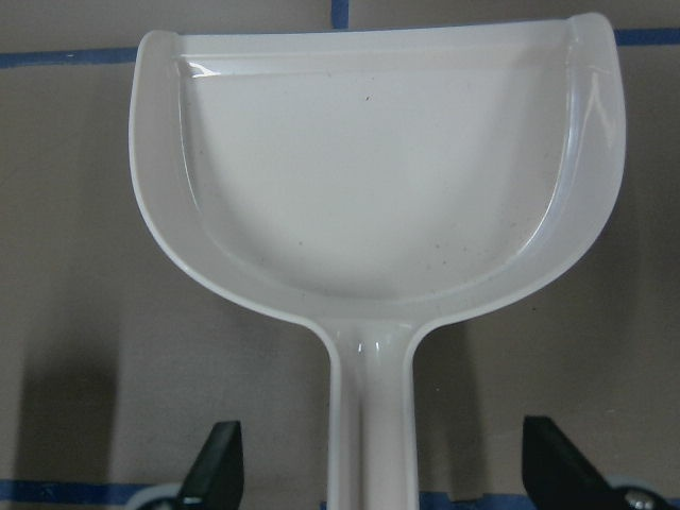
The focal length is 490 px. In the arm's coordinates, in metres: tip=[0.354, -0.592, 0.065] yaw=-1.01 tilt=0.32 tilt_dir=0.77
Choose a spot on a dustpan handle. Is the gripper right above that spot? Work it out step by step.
Dustpan handle: pixel (367, 425)
Where the gripper would land: (379, 423)
Gap right in the image ≈ -0.005 m
Gap up in the image ≈ 0.000 m
Image right, in the arm's axes = (cos(yaw), sin(yaw)) = (cos(-1.01), sin(-1.01)) = (0.532, -0.847)
Image up, in the arm's axes = (-sin(yaw), cos(yaw)) = (0.847, 0.532)
Move = gap right * image right + gap up * image up = -0.005 * (0.532, -0.847) + 0.000 * (0.847, 0.532) = (-0.003, 0.004) m
New position = tip + move = (0.354, -0.592) + (-0.003, 0.004) = (0.351, -0.588) m
Distance to move = sqrt((-0.003)^2 + 0.004^2) = 0.005 m
Lined up (within 0.02 m)? 0.005 < 0.02, so yes
